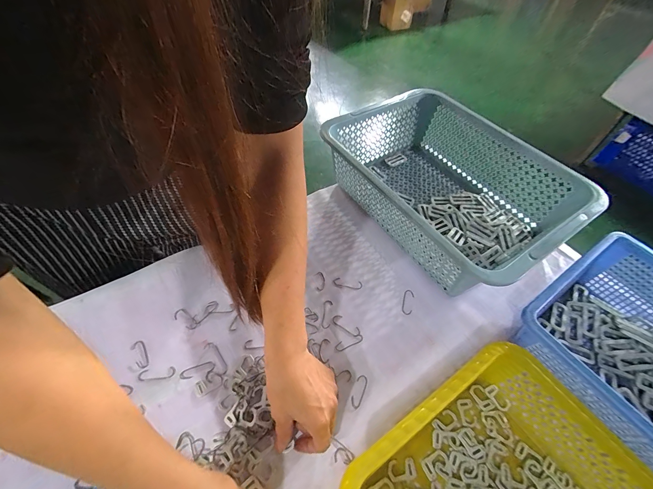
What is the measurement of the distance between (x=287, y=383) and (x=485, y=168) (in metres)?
0.53

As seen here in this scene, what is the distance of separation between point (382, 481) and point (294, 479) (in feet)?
0.32

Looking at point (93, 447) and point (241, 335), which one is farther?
point (241, 335)

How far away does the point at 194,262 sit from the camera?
18.11 inches

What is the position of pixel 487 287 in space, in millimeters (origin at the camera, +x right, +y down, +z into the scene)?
(257, 68, 464)

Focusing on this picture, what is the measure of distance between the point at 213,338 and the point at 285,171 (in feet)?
0.87

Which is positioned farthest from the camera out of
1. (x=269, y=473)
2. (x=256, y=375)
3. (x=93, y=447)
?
(x=256, y=375)

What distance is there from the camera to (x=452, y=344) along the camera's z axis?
0.41m

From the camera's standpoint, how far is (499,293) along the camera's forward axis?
46.5 centimetres

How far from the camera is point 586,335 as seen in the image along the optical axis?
0.42 metres

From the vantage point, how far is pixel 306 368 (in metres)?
0.31

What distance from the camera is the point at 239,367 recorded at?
382 mm

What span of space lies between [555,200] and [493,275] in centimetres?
26.1

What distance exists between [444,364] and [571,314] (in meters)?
0.22

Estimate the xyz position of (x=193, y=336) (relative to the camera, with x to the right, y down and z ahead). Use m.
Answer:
(-0.185, 0.128, 0.406)

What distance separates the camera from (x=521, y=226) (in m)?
0.53

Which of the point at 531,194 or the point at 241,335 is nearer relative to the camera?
the point at 241,335

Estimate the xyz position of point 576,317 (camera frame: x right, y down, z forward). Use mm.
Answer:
(370, 109, 432)

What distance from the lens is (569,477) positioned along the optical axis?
1.062ft

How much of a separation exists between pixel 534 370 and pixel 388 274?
22.3 cm

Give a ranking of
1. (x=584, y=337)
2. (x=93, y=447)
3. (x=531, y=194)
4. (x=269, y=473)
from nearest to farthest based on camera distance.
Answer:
(x=93, y=447)
(x=269, y=473)
(x=584, y=337)
(x=531, y=194)

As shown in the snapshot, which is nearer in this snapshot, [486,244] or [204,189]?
[204,189]

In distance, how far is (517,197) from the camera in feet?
1.75
